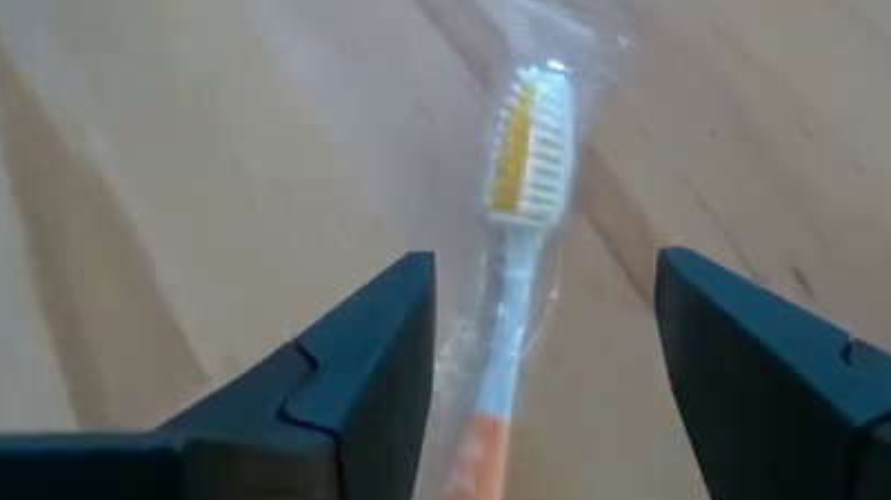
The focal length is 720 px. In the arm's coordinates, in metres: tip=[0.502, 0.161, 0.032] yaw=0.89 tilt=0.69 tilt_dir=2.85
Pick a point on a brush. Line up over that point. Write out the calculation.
Brush: pixel (518, 227)
Going straight down, the gripper lands at: (595, 292)
Error right in the picture: about -0.014 m
Error up in the picture: about 0.013 m
Picture right, in the arm's axes = (cos(yaw), sin(yaw)) = (cos(0.89), sin(0.89)) = (0.629, 0.777)
Picture up, in the arm's axes = (-sin(yaw), cos(yaw)) = (-0.777, 0.629)
Move = error right * picture right + error up * picture up = -0.014 * (0.629, 0.777) + 0.013 * (-0.777, 0.629) = (-0.019, -0.003) m
New position = tip + move = (0.502, 0.161) + (-0.019, -0.003) = (0.483, 0.158) m
Distance to move = sqrt((-0.019)^2 + (-0.003)^2) = 0.019 m
Lined up already (within 0.02 m)? 0.019 < 0.02, so yes
